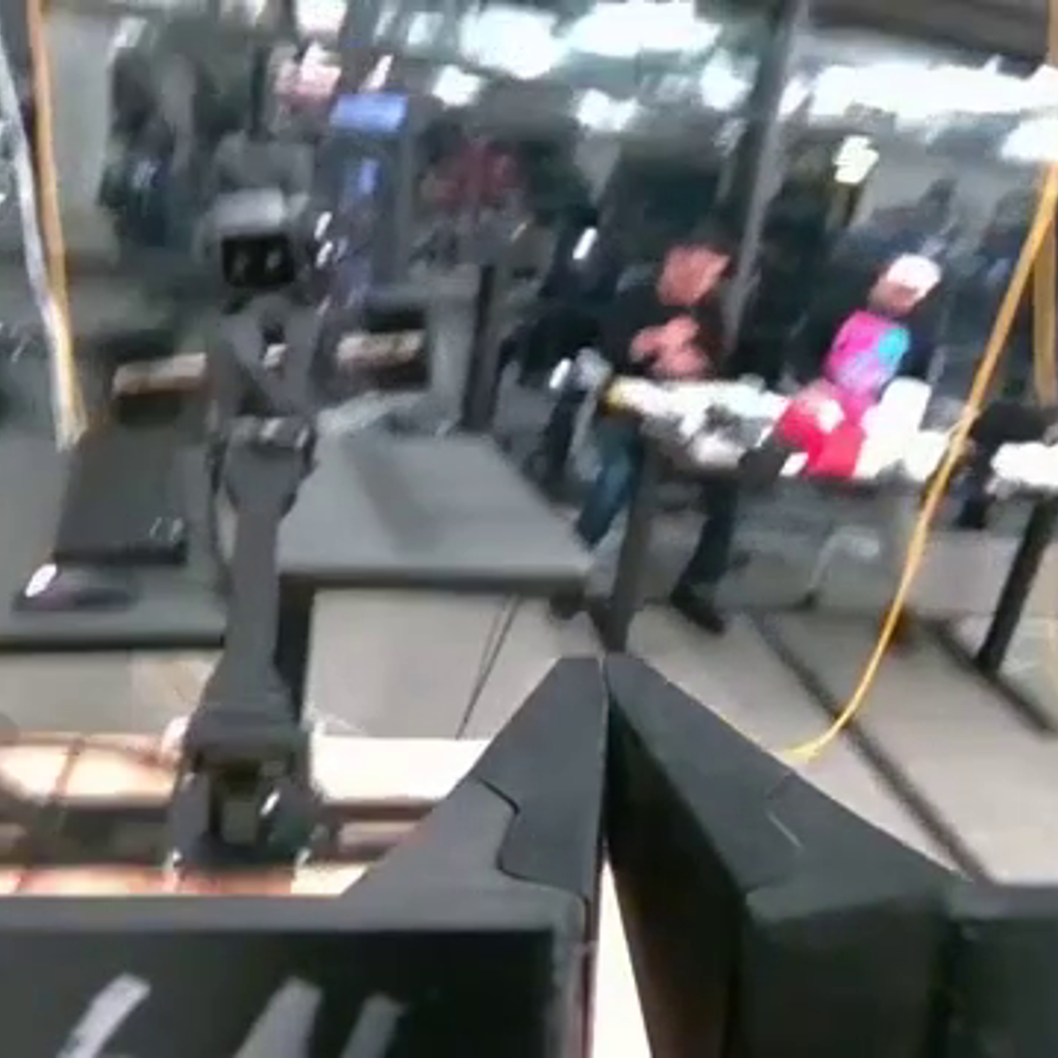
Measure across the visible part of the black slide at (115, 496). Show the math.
True size ≈ 15.8 cm
Edge pixels: (66, 496), (186, 496)
Size in pixels = 186 - 66 = 120 px
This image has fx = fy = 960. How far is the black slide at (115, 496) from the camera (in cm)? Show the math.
Depth = focal length × true size / size in pixels = 960 × 15.8 / 120 = 126.4 cm
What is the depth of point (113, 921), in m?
0.035
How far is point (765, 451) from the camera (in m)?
2.675
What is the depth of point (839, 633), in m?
3.692
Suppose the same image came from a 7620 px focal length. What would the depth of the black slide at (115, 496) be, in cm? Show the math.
Depth = focal length × true size / size in pixels = 7620 × 15.8 / 120 = 1003.3 cm
